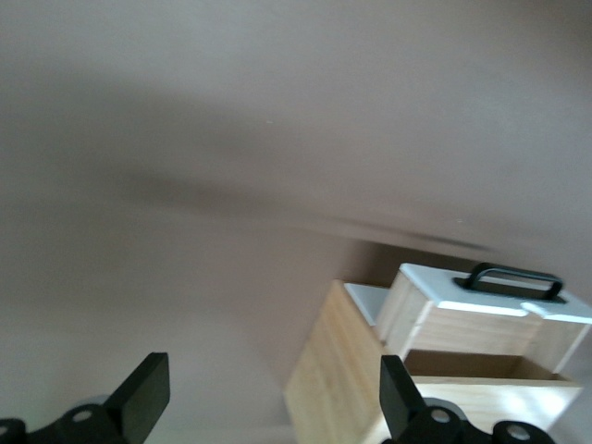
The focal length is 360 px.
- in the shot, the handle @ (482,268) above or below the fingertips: Above.
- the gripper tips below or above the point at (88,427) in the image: Above.
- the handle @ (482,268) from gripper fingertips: 14 in.
